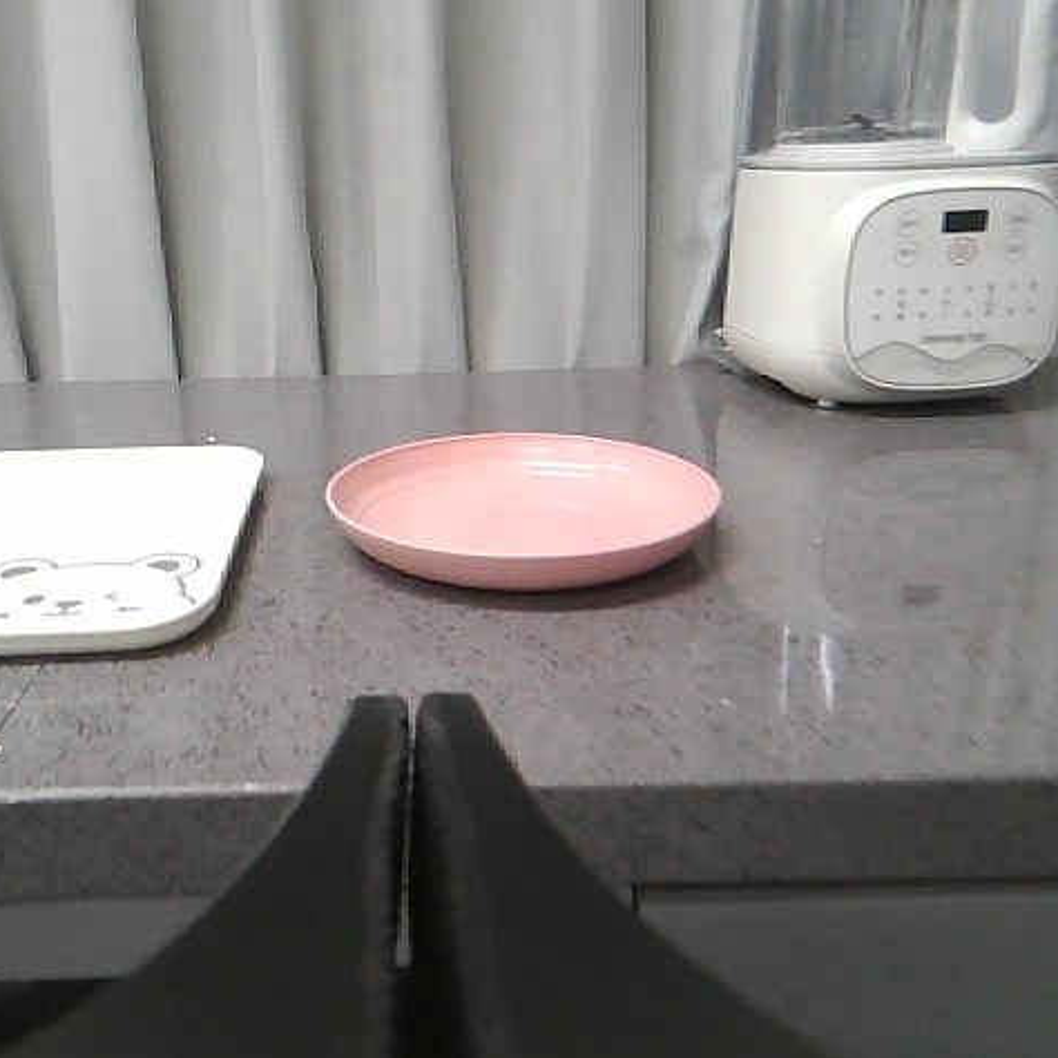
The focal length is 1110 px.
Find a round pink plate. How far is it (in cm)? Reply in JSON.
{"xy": [512, 512], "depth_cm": 57.9}
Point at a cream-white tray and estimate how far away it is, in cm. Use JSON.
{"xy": [10, 552], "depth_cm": 55.6}
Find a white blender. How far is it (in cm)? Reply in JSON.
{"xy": [898, 233], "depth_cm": 71.7}
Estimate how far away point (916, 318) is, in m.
0.73
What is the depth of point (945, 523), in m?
0.57
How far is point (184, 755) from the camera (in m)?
0.38
